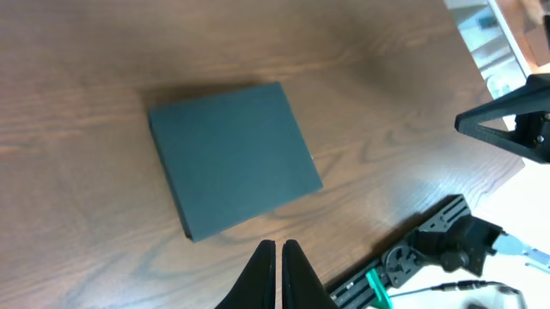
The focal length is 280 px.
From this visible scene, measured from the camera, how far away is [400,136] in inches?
25.50

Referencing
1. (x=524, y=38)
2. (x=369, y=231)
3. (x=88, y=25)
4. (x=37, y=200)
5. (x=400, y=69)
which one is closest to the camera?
(x=37, y=200)

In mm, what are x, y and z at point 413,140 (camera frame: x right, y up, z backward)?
(323, 35, -661)

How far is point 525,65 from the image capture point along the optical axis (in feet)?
3.158

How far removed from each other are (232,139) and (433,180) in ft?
1.667

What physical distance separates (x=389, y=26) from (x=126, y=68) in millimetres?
643

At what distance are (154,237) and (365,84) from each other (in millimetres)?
534

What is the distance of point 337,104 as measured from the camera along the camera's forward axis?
0.597 metres

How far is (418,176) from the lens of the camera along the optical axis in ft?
2.093

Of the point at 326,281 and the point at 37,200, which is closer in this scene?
the point at 37,200

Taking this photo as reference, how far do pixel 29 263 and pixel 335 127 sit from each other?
52.7 centimetres

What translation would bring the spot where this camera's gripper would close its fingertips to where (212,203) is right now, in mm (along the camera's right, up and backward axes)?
(-84, -30, -269)

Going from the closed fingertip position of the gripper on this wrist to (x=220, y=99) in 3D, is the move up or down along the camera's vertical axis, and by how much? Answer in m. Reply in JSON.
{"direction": "up", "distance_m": 0.114}

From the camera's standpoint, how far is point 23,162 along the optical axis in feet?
1.206

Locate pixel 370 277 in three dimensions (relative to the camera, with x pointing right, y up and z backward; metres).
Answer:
(0.166, -0.219, -0.496)

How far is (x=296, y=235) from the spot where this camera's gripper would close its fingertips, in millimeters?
411

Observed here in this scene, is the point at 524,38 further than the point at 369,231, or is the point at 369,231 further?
the point at 524,38

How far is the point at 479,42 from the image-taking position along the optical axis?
0.919 m

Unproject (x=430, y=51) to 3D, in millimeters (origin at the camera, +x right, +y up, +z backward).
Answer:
(426, 291, -774)

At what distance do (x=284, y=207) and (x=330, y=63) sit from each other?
34.0cm

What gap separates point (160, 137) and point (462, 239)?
18.84 inches

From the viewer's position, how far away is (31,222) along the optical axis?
0.355 meters

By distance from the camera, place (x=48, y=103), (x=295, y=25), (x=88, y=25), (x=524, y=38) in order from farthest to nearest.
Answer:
(x=524, y=38) > (x=295, y=25) > (x=88, y=25) > (x=48, y=103)

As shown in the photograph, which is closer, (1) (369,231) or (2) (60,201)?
(2) (60,201)

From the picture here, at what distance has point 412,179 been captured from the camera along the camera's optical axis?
62.7 cm

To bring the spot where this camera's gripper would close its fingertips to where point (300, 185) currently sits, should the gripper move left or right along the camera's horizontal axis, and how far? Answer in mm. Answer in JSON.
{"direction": "right", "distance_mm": 35}

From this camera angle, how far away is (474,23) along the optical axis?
3.078 feet
